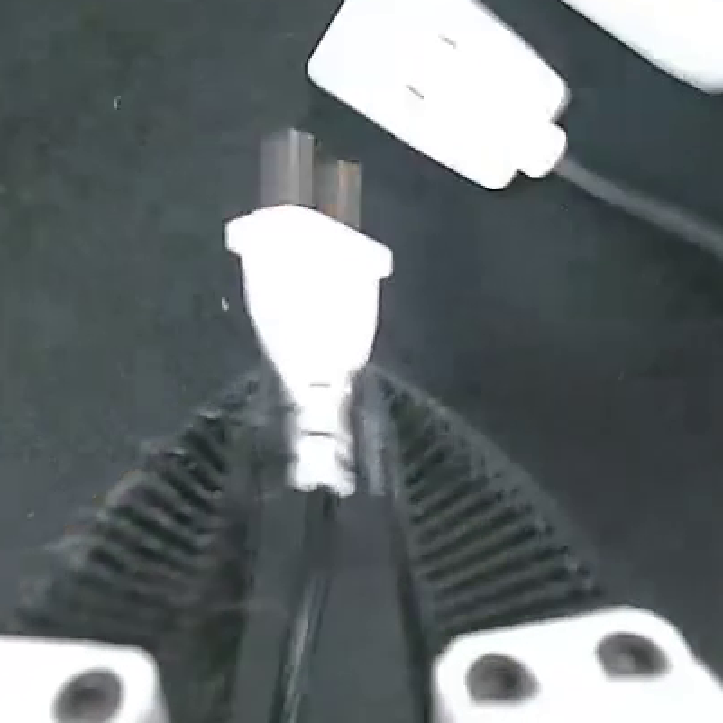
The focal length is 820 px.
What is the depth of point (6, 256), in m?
0.186
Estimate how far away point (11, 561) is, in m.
0.206
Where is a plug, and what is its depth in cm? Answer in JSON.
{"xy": [411, 51], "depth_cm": 16.8}
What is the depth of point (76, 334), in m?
0.193
